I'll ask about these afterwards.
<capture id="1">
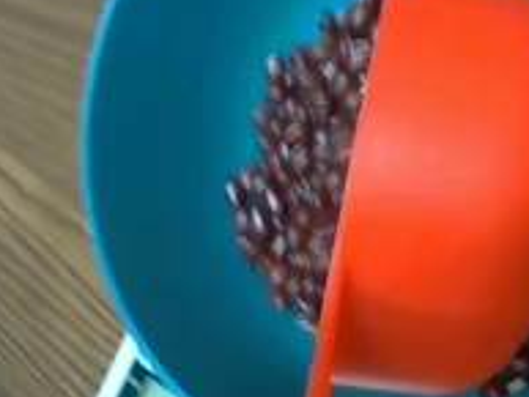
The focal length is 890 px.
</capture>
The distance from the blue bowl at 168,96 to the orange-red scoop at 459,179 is 142 mm.
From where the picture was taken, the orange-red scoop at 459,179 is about 103 mm away.
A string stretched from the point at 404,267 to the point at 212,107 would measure 149 mm.
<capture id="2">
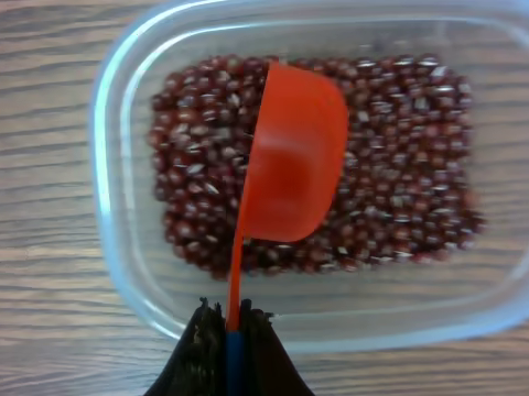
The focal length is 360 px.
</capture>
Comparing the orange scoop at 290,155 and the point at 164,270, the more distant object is the point at 164,270.
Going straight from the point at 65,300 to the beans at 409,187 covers 182 mm.
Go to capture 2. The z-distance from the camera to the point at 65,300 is 185 mm.
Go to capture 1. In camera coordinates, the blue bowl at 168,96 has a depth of 235 mm.
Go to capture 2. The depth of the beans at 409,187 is 164 mm.
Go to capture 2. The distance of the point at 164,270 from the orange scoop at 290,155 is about 115 mm.
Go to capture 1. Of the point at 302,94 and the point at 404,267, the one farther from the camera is the point at 302,94.
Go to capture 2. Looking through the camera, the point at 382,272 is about 199 mm away.
